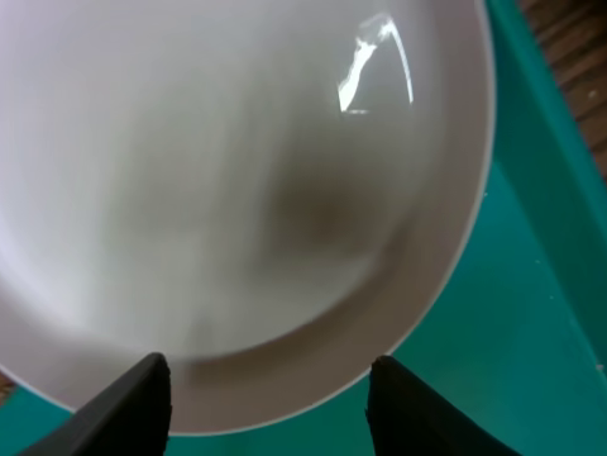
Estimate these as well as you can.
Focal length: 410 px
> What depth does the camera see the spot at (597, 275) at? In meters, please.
~0.118 m
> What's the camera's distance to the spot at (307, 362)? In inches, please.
~5.0 in
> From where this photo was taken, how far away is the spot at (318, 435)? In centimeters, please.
~14.3 cm
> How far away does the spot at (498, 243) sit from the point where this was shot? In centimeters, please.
~12.6 cm
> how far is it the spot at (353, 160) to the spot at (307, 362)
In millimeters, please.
~63 mm
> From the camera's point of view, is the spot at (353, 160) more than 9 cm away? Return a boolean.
true
